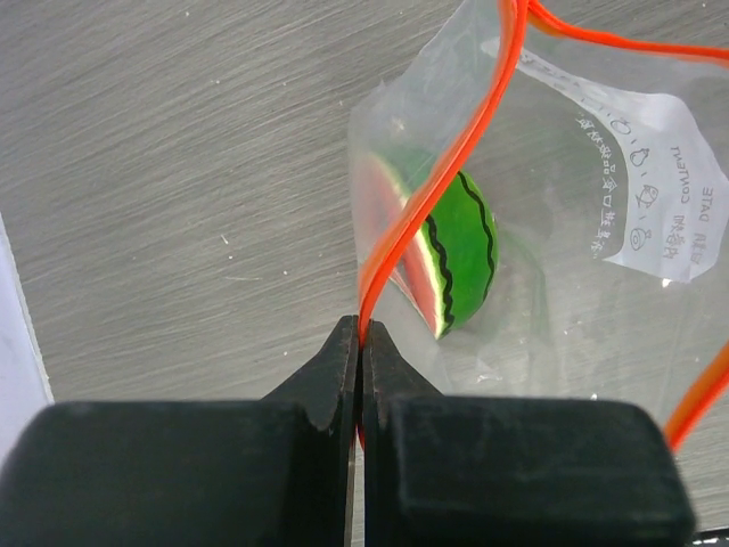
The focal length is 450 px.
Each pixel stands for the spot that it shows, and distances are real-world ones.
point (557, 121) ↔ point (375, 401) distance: 13.3 in
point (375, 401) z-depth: 3.1 in
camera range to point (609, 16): 13.2 in
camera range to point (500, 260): 14.2 in
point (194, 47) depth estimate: 16.2 in
